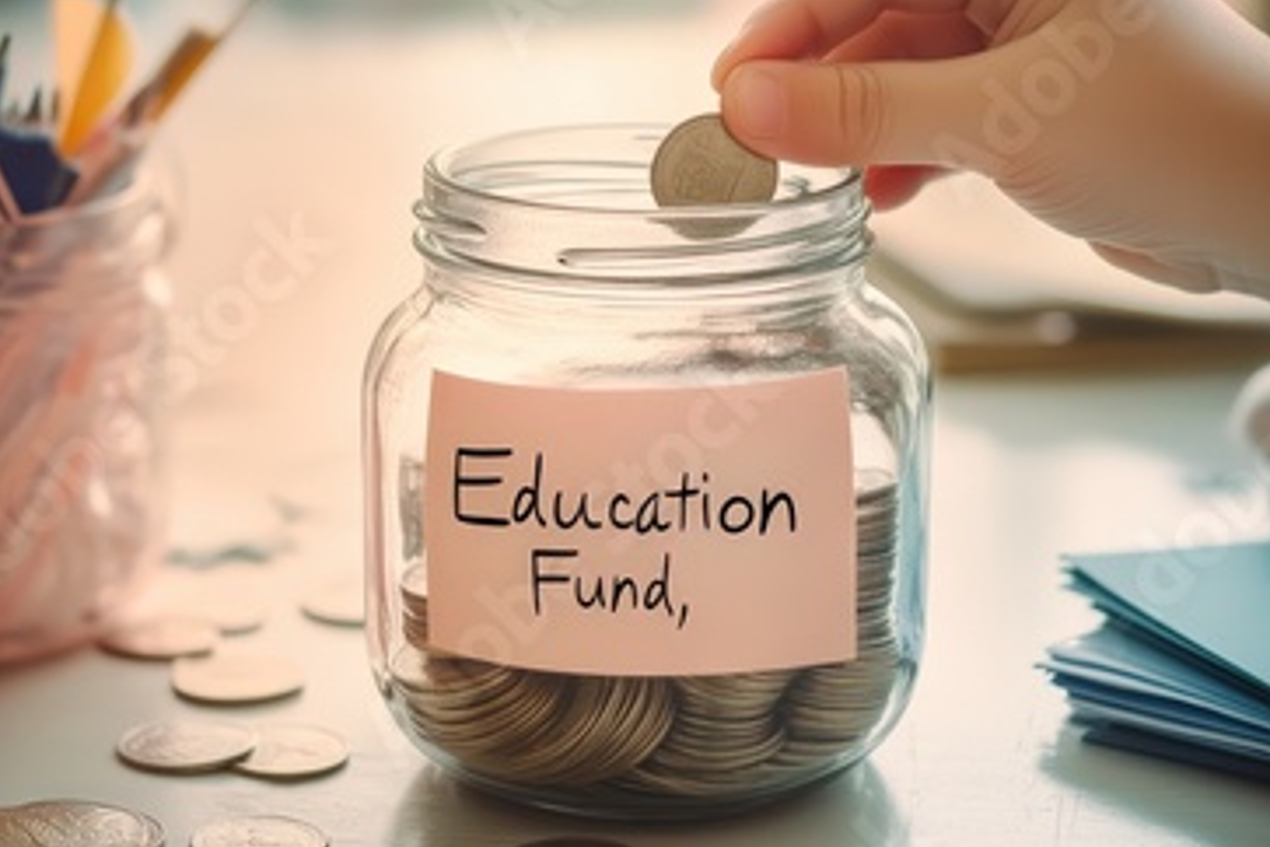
How far into the scene is the jar opening at <621, 211>, counting from the camera?
About 604mm from the camera.

Camera-to-silver coin on table at <47, 834> range?
The silver coin on table at <47, 834> sits about 615mm away.

Pixel <963, 747> — depth?
665mm or so.

